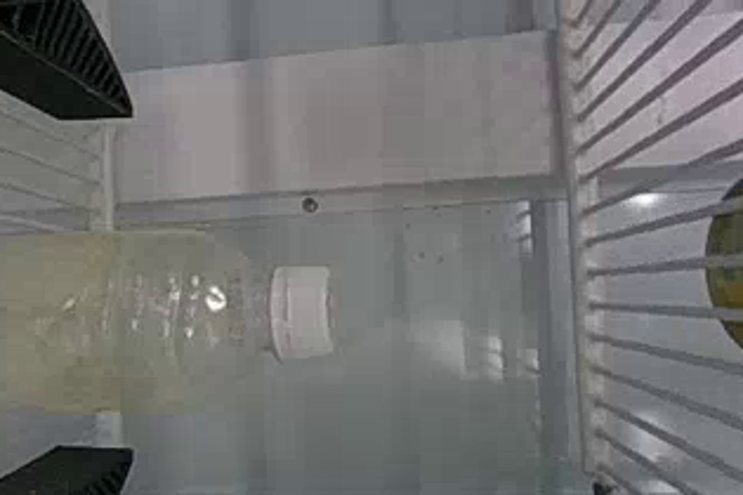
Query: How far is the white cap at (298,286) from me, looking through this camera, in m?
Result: Somewhere near 0.160 m.
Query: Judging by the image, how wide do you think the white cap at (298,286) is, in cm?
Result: I'd say 1.8 cm.
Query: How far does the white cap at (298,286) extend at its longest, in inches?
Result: About 1.1 in.
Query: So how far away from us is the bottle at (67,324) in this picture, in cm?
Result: Depth: 15.7 cm.
